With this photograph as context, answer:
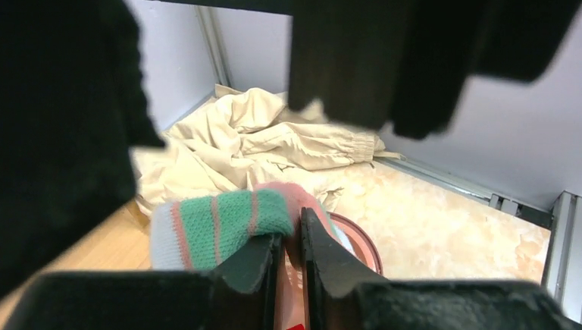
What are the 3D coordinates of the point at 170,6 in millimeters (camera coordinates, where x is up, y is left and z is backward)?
(313, 238, -649)

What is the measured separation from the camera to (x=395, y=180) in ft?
1.883

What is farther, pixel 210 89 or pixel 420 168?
pixel 210 89

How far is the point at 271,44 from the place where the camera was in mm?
683

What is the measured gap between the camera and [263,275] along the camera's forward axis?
72 millimetres

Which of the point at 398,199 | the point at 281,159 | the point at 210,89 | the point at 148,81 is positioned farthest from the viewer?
the point at 210,89

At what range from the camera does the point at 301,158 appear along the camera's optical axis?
0.592m

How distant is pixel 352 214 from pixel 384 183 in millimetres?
87

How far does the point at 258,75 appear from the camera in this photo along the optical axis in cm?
76.4

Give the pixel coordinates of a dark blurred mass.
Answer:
[43, 139]

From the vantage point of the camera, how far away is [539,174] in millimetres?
532

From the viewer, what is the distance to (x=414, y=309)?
0.100 feet

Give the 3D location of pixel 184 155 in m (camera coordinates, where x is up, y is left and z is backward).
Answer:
(0.015, 0.176, -0.541)

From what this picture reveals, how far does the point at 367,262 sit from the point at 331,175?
29.9 cm

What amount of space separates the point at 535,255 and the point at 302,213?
0.493m

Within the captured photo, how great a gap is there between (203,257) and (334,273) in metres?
0.055

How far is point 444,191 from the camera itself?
0.550 m

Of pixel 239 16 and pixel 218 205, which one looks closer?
pixel 218 205

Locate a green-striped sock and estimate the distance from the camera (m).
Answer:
(225, 224), 0.111 m
